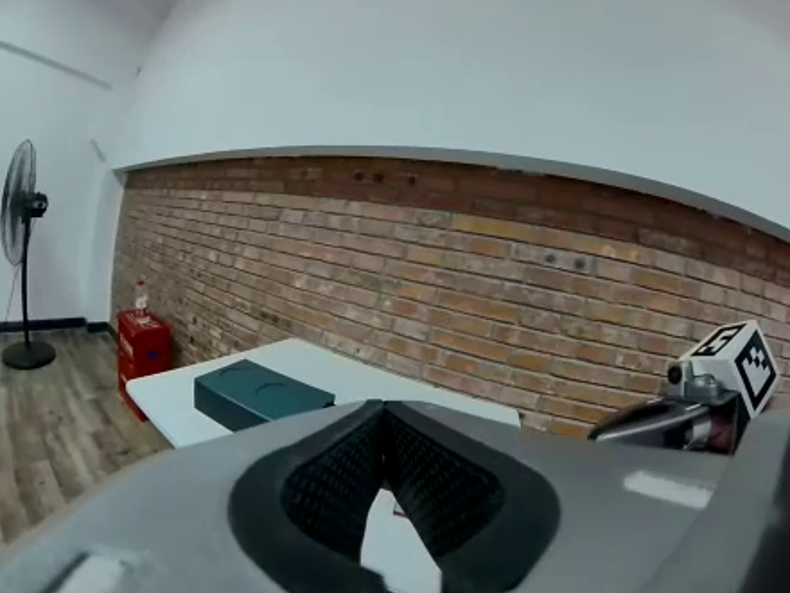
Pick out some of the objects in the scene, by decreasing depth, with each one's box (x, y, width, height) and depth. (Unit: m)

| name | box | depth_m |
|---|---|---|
| red crate | [117, 311, 54, 109] | 1.104 |
| dark green box | [194, 359, 140, 72] | 0.440 |

